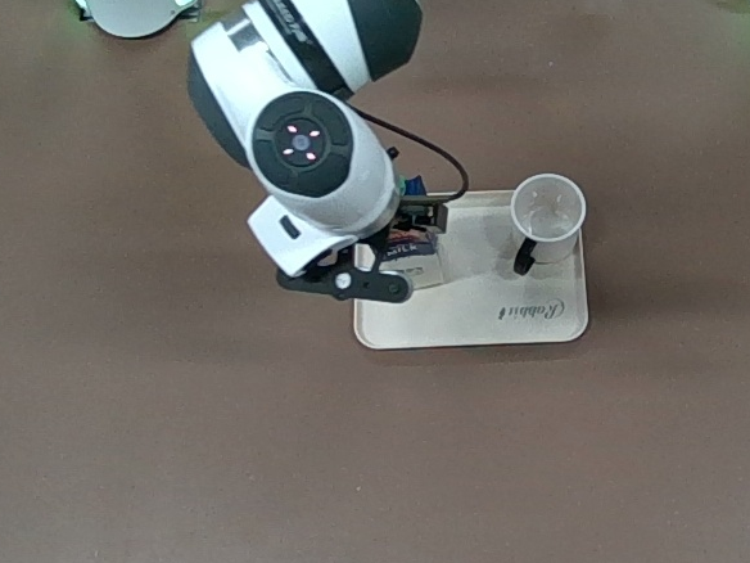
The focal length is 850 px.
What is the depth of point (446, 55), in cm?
124.5
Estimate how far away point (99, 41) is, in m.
1.284
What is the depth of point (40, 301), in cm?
114.3
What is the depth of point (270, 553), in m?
1.022
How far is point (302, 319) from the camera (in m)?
1.123
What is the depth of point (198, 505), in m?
1.045
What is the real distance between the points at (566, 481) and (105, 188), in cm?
75.8
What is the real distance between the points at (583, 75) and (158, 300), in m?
0.678
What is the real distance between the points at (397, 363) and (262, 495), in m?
0.233
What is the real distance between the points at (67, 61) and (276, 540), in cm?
78.8
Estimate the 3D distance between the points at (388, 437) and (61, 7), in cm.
84.0
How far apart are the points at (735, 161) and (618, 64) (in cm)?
22.5
